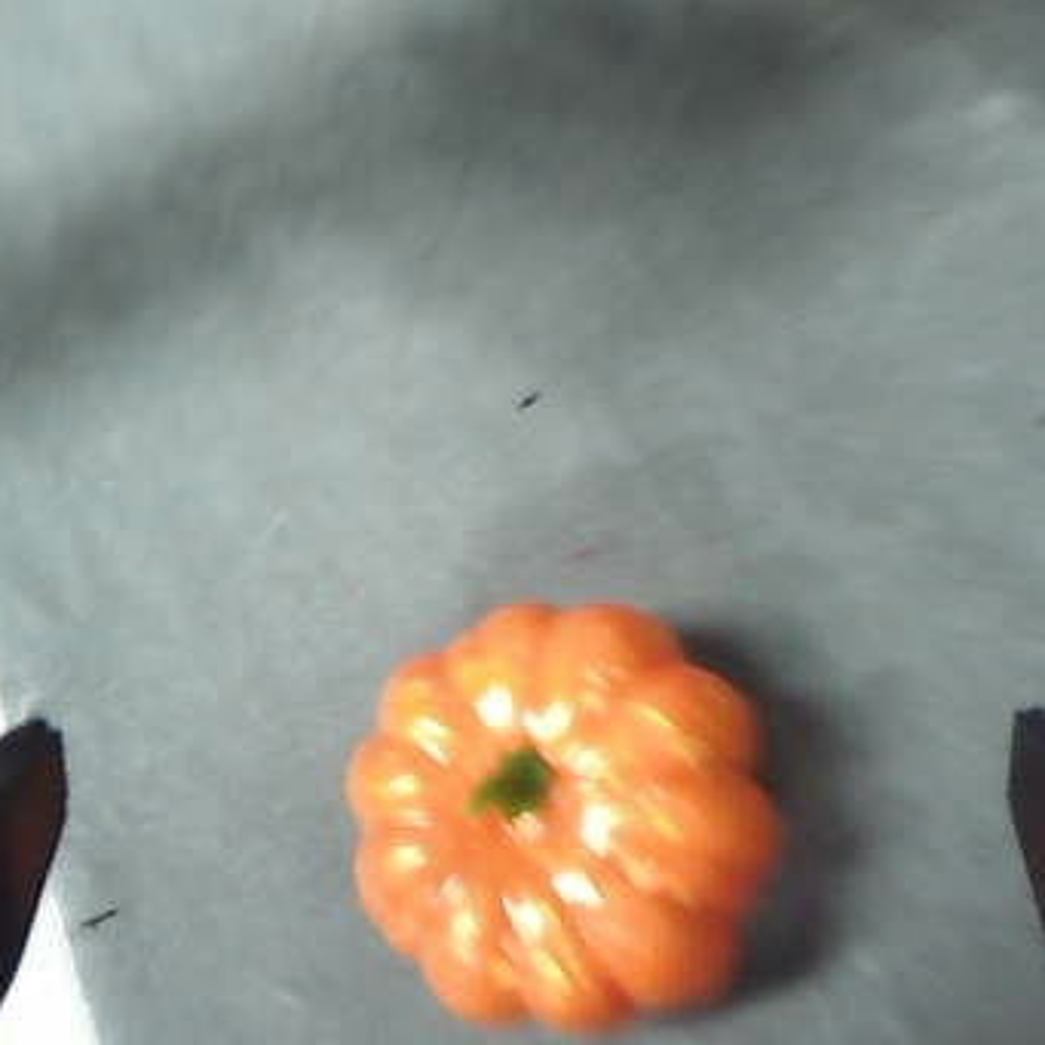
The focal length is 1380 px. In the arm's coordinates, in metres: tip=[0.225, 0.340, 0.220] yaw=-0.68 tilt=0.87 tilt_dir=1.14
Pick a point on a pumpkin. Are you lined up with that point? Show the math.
Pumpkin: pixel (565, 807)
Going straight down, the gripper lands at: (790, 962)
Offset right in the picture ≈ -0.034 m
Offset up in the picture ≈ 0.024 m
Picture right, in the arm's axes = (cos(yaw), sin(yaw)) = (cos(-0.68), sin(-0.68)) = (0.778, -0.629)
Picture up, in the arm's axes = (-sin(yaw), cos(yaw)) = (0.629, 0.778)
Move = offset right × picture right + offset up × picture up = -0.034 × (0.778, -0.629) + 0.024 × (0.629, 0.778) = (-0.011, 0.040) m
Target = tip + move = (0.225, 0.340) + (-0.011, 0.040) = (0.214, 0.380) m
Distance to move = √((-0.011)² + 0.040²) = 0.041 m
Lined up (within 0.02 m)? 0.041 ≥ 0.02, so no
